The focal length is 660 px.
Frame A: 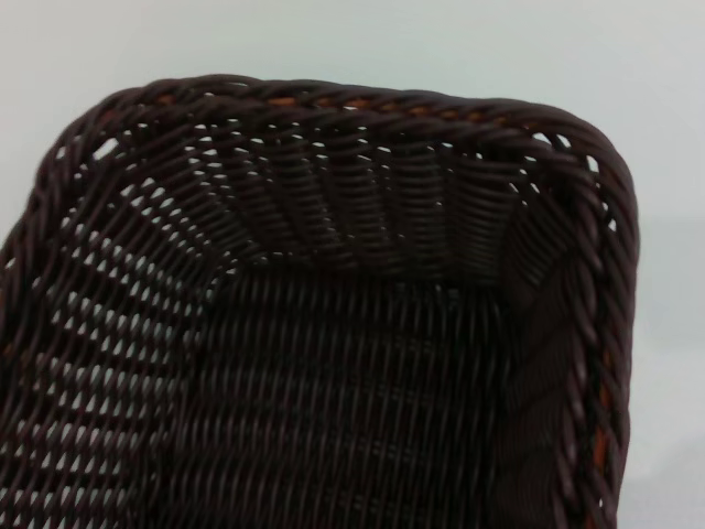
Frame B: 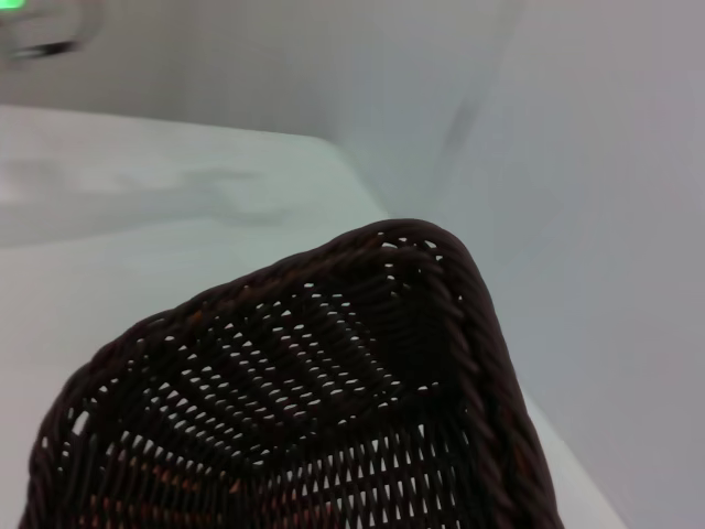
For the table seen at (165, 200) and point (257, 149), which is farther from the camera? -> point (257, 149)
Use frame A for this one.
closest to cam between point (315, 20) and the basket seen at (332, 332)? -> basket seen at (332, 332)
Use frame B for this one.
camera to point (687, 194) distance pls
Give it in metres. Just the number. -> 0.453
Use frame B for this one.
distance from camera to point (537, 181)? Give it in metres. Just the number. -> 0.560
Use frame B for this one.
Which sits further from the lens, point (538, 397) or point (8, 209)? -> point (538, 397)
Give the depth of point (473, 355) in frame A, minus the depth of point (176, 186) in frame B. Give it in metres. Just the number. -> -0.268
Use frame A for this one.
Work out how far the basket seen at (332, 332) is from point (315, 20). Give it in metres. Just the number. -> 0.209
